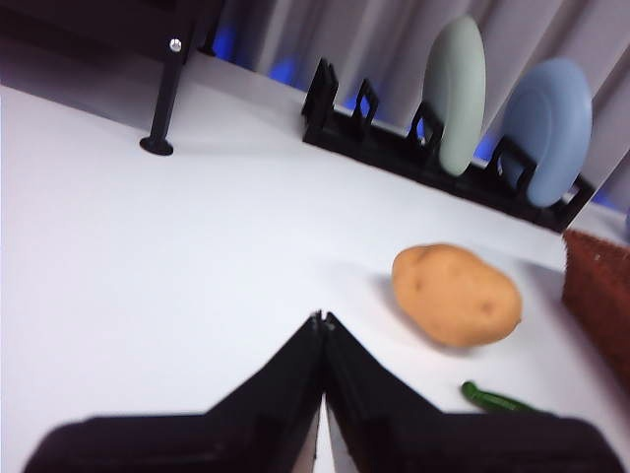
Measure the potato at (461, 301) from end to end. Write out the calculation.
Physical size ≈ 9.1 cm
Opposite edges: (396, 257), (508, 333)
Apparent size = √((508 − 396)² + (333 − 257)²) = 135 px
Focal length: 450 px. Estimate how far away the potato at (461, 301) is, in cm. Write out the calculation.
Distance from the camera = focal length × physical size ÷ apparent size = 450 × 9.1 ÷ 135 = 30.3 cm
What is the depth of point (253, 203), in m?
0.393
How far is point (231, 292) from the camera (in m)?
0.293
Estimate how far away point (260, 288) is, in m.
0.308
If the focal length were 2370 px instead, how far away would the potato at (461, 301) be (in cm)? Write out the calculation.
Distance from the camera = focal length × physical size ÷ apparent size = 2370 × 9.1 ÷ 135 = 159.8 cm
